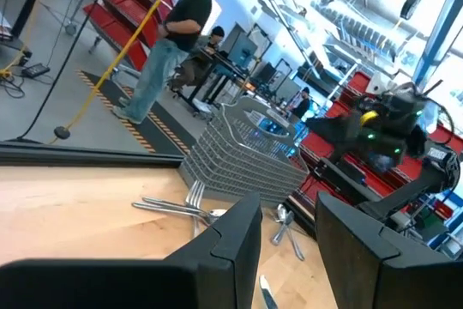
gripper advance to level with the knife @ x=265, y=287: 23 centimeters.
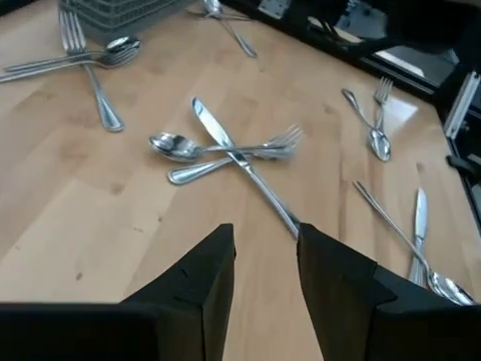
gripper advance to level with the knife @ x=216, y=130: 30 centimeters.
